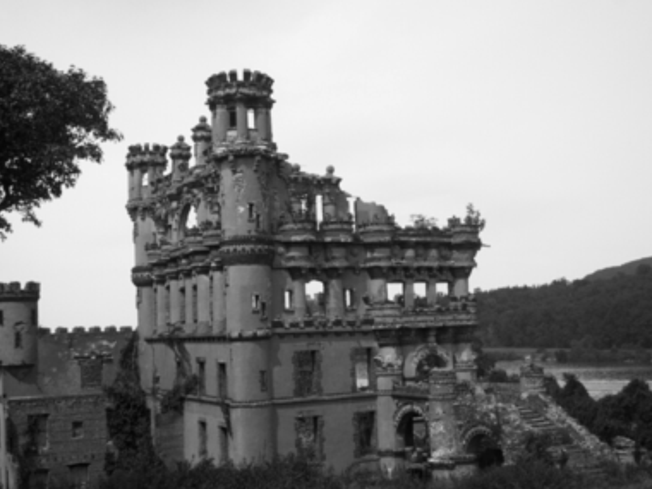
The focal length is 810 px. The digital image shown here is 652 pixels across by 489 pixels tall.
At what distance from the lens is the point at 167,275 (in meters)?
37.9

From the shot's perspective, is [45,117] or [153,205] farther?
[153,205]

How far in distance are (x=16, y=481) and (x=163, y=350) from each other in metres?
9.17

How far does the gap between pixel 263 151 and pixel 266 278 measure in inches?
192

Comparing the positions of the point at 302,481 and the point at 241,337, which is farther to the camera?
the point at 241,337

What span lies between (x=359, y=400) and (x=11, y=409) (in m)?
14.0

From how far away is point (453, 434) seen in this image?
1056 inches

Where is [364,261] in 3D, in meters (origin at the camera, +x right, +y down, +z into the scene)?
(1.66, 0.75, 35.15)

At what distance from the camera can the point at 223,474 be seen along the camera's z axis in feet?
64.4

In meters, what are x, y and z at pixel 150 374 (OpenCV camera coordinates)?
(-8.48, 6.29, 38.78)

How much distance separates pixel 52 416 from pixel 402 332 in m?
14.8

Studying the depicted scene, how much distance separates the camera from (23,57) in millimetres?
16514

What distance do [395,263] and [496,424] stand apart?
1053cm

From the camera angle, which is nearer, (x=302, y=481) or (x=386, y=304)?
(x=302, y=481)

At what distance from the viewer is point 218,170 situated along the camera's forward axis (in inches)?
1277

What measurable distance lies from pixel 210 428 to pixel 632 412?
3019 cm

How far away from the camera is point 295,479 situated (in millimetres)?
19149

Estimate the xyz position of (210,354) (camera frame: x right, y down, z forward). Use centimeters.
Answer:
(-475, 451, 3310)

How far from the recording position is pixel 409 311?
3506 cm

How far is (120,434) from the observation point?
35.8 metres

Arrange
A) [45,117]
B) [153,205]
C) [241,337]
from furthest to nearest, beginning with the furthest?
[153,205] → [241,337] → [45,117]

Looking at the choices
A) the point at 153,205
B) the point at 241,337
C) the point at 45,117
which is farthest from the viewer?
the point at 153,205

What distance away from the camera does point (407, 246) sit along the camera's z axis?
36.4 m
